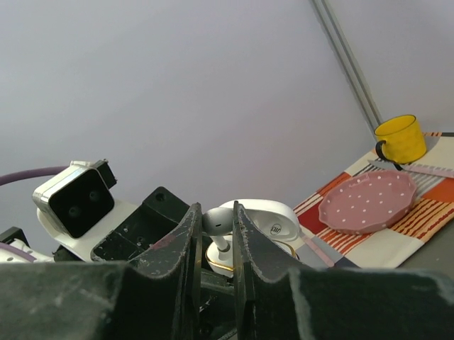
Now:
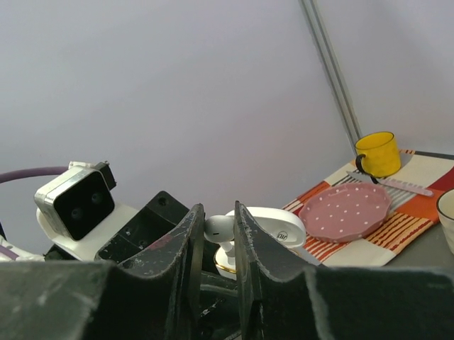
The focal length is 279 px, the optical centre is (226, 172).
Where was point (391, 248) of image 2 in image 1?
[419, 237]
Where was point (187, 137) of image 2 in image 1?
[200, 137]
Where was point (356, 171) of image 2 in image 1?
[378, 159]
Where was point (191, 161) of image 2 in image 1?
[206, 160]
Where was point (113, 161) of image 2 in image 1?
[129, 166]
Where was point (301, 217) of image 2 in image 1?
[320, 210]
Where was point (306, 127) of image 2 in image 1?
[322, 118]
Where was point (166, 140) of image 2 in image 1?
[179, 142]
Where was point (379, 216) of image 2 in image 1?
[403, 204]
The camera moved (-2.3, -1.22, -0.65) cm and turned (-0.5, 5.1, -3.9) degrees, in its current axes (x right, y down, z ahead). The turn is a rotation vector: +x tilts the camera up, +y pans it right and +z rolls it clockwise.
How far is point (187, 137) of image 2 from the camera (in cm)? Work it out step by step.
Match in image 1: (200, 137)
Lens distortion: small
Without the rotation = (200, 137) rotated by (0.5, -5.1, 3.9) degrees = (177, 132)
Parallax in x = 177 - 187 = -10 px
Pixels from centre = 177 - 226 = -49 px
Depth = (focal length · move right - pixels from centre · move ahead) / parallax = (279 · (-2.3) - (-49) · (-0.65)) / (-10) = (-641.7 - 31.85) / (-10) = -673.55 / (-10) = 67.4 cm
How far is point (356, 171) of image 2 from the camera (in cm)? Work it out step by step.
Match in image 1: (378, 159)
Lens distortion: small
Without the rotation = (378, 159) rotated by (0.5, -5.1, 3.9) degrees = (348, 166)
Parallax in x = 348 - 356 = -8 px, too small to triangulate
Estimated depth ≈ 74.5 cm
